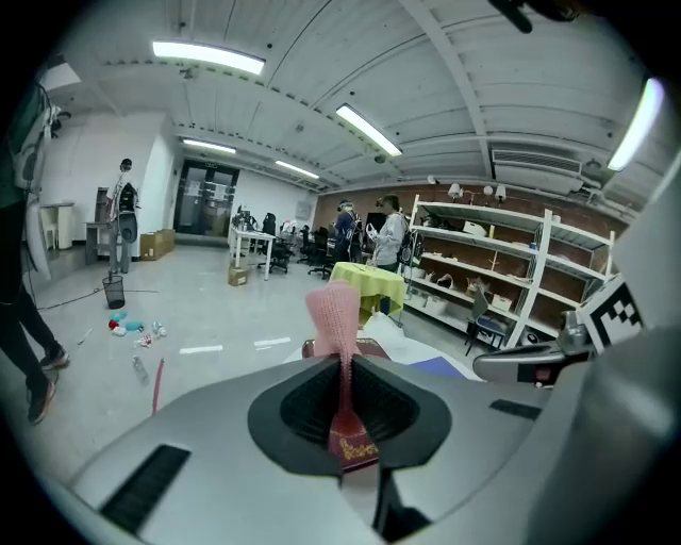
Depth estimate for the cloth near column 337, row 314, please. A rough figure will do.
11 centimetres
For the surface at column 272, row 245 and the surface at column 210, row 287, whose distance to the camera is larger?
The surface at column 272, row 245
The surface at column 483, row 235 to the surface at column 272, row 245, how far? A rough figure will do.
358 centimetres
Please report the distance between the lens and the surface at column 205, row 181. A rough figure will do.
342 centimetres
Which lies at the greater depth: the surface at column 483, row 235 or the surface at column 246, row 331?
The surface at column 483, row 235
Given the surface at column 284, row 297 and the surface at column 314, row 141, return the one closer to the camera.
The surface at column 284, row 297
